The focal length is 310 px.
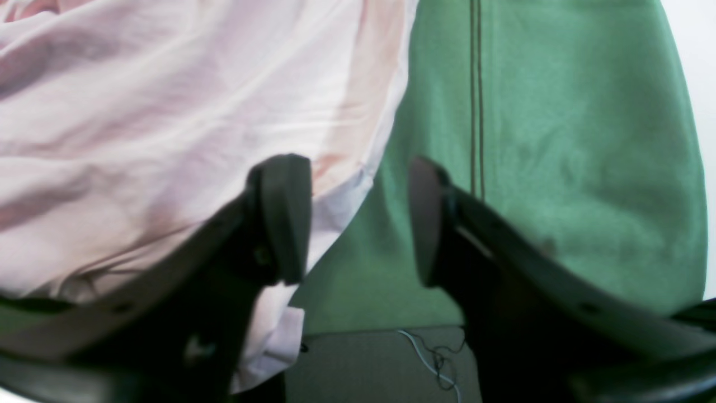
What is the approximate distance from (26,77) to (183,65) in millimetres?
104

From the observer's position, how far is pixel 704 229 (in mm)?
229

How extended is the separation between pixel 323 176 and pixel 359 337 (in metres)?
0.108

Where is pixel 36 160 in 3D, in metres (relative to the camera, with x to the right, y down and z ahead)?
(-0.210, -0.027, 0.196)

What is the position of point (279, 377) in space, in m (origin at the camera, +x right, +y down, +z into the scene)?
(-0.049, 0.109, 0.190)

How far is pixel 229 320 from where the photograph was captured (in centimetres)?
7.7

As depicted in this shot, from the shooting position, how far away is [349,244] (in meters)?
0.210

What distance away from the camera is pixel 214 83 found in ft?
0.709

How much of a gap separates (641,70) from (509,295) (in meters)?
0.297

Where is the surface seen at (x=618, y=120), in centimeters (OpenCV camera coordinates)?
(20.5, -6.4, 23.9)

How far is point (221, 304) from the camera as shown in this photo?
0.246ft

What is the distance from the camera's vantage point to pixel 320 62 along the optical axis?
8.92 inches

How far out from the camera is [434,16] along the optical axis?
242mm

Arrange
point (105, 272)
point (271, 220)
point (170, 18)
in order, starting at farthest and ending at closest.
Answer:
1. point (170, 18)
2. point (105, 272)
3. point (271, 220)

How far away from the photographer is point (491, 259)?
0.231 ft

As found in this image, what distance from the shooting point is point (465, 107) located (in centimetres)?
23.1

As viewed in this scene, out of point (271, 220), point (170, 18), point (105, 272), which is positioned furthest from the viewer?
point (170, 18)

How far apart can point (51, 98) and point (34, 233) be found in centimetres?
9.1

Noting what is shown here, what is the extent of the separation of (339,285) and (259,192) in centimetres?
13.4

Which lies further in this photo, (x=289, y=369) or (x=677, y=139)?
(x=677, y=139)

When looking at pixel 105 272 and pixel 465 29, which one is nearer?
pixel 105 272

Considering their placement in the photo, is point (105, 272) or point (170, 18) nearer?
point (105, 272)

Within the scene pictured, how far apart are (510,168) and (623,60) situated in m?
0.141
